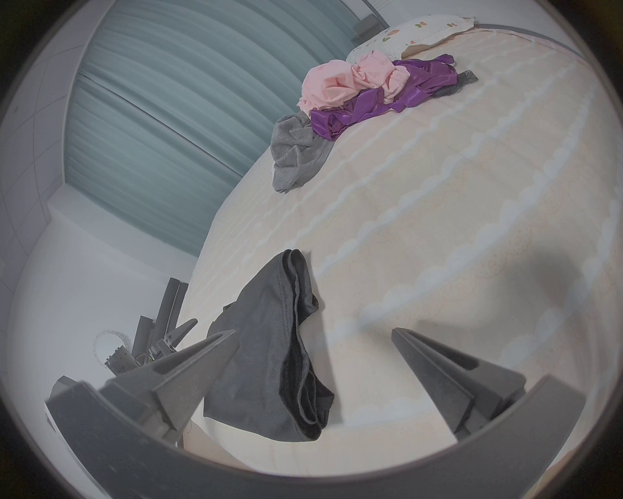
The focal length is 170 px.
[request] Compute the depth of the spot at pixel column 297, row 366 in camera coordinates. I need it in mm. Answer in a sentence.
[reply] Seen from the camera, the spot at pixel column 297, row 366 lies at a depth of 137mm.
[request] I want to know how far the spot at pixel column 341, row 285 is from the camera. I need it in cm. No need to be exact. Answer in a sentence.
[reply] The camera sees the spot at pixel column 341, row 285 at a depth of 17cm.
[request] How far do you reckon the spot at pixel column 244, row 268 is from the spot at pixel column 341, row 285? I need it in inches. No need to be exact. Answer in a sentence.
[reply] The distance from the spot at pixel column 244, row 268 to the spot at pixel column 341, row 285 is 10in.
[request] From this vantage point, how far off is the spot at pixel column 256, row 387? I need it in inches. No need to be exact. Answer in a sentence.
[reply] Relative to the camera, the spot at pixel column 256, row 387 sits at a depth of 6in.
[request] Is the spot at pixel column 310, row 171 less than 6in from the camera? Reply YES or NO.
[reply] NO
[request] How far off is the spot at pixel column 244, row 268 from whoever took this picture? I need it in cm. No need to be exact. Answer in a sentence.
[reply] Seen from the camera, the spot at pixel column 244, row 268 lies at a depth of 36cm.
